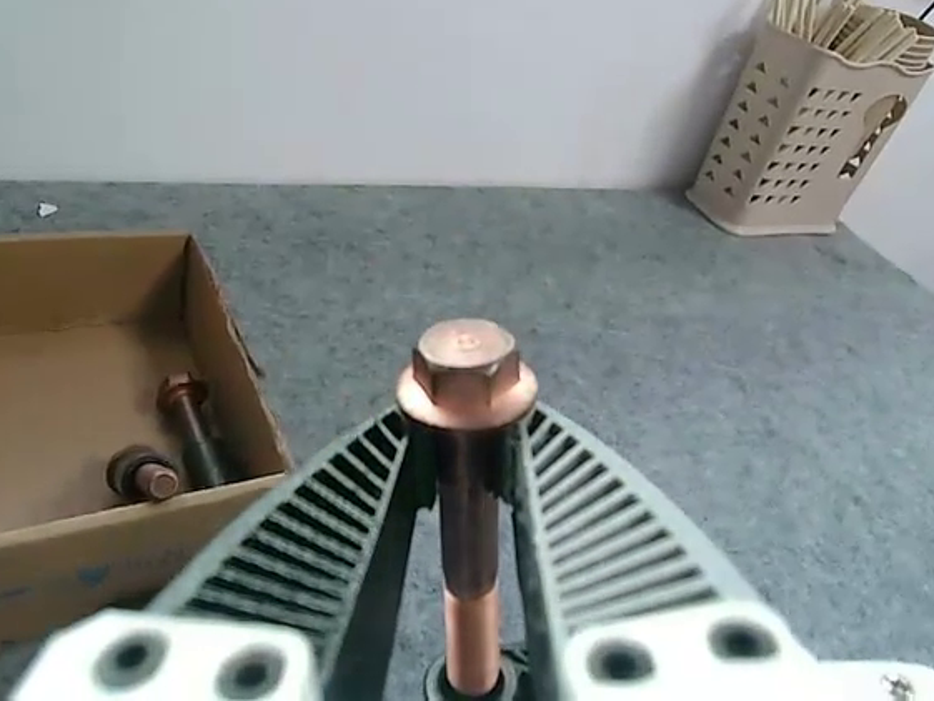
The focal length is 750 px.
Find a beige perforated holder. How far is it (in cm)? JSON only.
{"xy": [813, 119], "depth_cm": 61.2}
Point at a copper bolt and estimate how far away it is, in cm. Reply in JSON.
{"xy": [468, 385], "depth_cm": 11.3}
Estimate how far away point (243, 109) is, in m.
0.45
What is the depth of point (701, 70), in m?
0.61
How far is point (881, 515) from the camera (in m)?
0.40
